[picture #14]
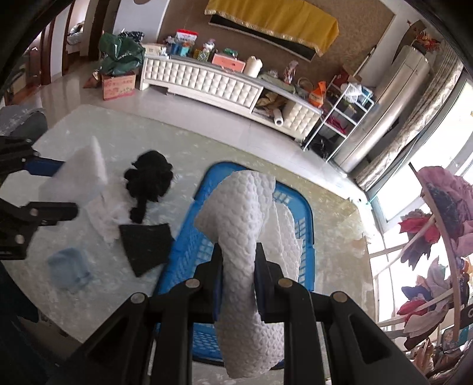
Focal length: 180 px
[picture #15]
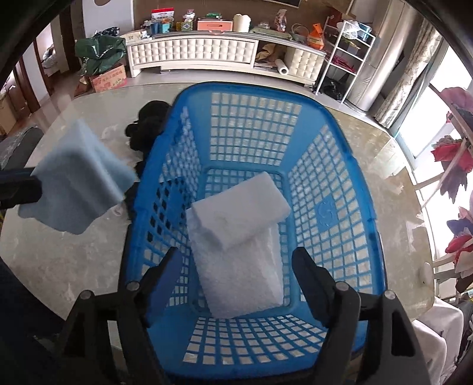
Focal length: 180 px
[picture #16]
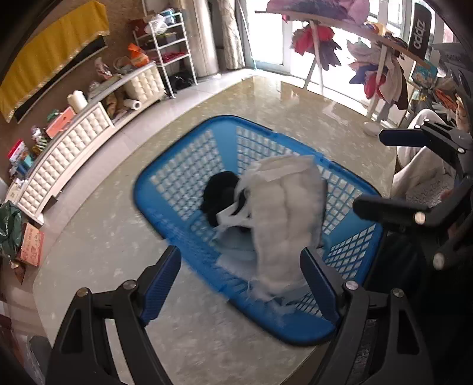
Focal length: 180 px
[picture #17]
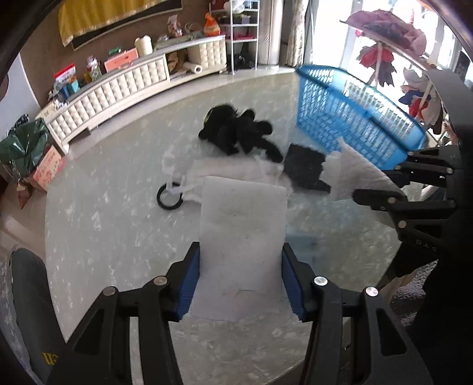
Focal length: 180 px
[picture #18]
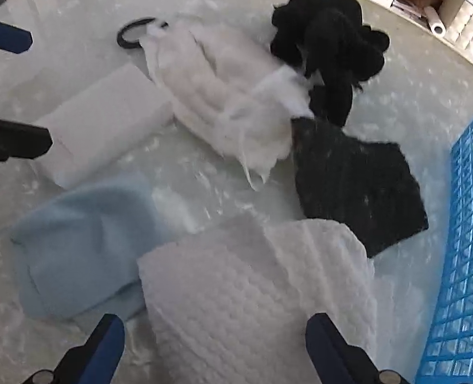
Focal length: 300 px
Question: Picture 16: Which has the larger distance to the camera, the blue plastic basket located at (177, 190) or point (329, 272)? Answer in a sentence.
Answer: The blue plastic basket located at (177, 190), it's more distant.

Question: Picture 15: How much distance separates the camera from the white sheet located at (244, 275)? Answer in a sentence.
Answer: That's 166 millimeters.

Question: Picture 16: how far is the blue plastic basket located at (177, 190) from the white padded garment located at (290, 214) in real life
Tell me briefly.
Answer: Around 160 millimeters.

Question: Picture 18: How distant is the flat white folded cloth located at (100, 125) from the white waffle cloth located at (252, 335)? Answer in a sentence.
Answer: That's roughly 153 millimeters.

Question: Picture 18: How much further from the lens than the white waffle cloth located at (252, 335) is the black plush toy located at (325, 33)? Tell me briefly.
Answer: Roughly 76 millimeters.

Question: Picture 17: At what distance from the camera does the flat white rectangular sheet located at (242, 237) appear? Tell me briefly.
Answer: 115 millimeters.

